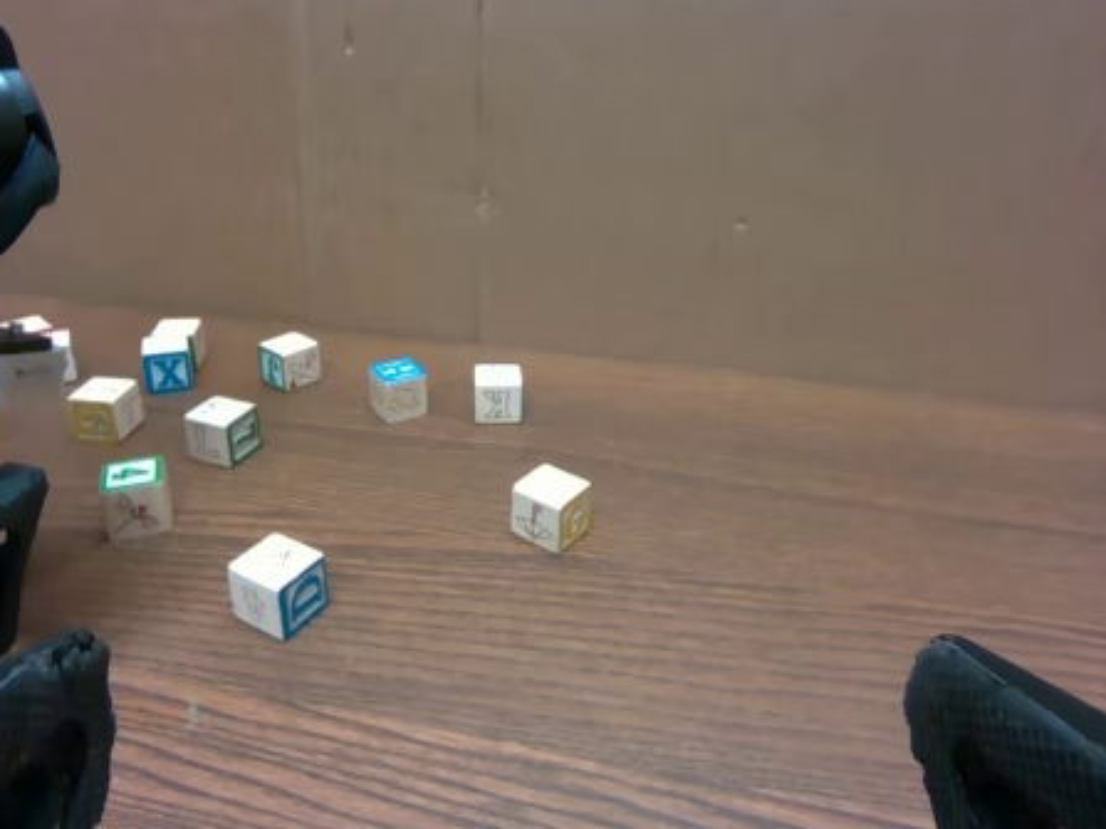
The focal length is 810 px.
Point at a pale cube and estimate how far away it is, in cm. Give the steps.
Pixel: (223, 421)
Edges: (186, 431), (261, 431)
Size in the image = 261 − 186 = 75 px
Actual size ≈ 4.2 cm
Depth = focal length × actual size / size in the image = 810 × 4.2 / 75 = 45.4 cm
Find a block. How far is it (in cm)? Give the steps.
Pixel: (278, 570)
Edges: (239, 618), (319, 552)
Size in the image = √((319 − 239)² + (618 − 552)²) = 104 px
Actual size ≈ 4.6 cm
Depth = focal length × actual size / size in the image = 810 × 4.6 / 104 = 35.8 cm
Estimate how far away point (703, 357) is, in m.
0.624
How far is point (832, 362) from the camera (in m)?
0.605
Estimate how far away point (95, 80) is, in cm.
64.2
